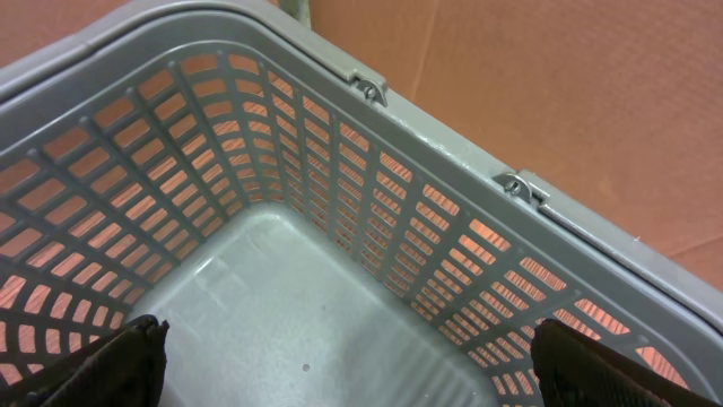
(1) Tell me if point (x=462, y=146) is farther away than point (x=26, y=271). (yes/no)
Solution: No.
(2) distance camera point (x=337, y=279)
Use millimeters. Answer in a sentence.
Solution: Its depth is about 413 mm.
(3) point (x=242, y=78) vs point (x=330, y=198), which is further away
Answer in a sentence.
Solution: My answer is point (x=330, y=198).
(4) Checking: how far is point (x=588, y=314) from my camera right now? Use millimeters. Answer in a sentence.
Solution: Its depth is about 207 mm.
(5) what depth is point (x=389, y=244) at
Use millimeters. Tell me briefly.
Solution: 327 mm.
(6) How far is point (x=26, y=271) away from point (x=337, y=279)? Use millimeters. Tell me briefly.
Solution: Around 265 mm.
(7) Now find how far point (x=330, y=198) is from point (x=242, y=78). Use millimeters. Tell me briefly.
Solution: About 130 mm apart.
